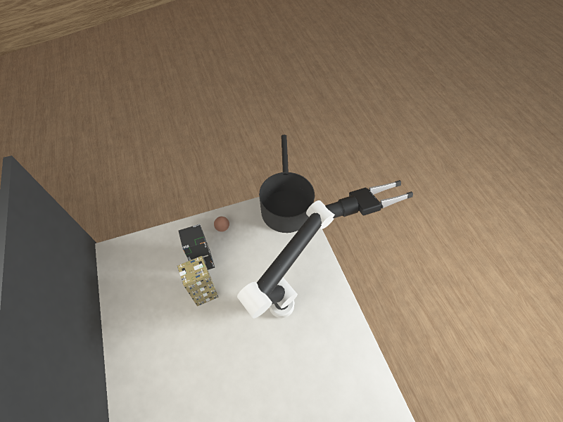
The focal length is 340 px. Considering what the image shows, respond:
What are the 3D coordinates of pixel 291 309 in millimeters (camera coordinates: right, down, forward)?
(32, 312, 1093)

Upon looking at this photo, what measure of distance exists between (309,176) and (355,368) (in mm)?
1433

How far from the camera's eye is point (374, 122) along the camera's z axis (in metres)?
2.56

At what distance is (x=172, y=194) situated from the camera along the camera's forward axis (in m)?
2.19

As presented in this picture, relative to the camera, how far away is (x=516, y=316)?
1798mm

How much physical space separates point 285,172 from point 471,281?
4.326 feet

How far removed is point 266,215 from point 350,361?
548mm

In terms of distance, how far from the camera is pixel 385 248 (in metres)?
2.00

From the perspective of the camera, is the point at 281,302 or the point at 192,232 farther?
the point at 192,232

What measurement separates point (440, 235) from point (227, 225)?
1.40 m

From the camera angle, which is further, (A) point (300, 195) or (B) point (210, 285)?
(A) point (300, 195)

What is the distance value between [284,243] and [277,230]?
0.06 meters

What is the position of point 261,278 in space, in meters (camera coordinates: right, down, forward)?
(-0.053, 0.181, 0.915)

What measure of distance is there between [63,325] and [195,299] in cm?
35.3

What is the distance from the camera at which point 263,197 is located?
1.31 meters

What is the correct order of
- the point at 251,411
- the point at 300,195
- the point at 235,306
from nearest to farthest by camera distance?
1. the point at 251,411
2. the point at 235,306
3. the point at 300,195

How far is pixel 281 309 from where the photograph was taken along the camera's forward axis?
1087 mm

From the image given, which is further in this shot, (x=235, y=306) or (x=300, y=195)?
(x=300, y=195)

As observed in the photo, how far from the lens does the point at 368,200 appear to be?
1099 mm

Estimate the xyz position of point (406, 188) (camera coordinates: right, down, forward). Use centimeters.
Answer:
(81.3, -14.9, 223.7)

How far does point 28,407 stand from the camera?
0.65m

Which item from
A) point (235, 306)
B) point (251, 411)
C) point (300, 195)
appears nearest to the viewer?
point (251, 411)

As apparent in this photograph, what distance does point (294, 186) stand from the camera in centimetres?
134.3
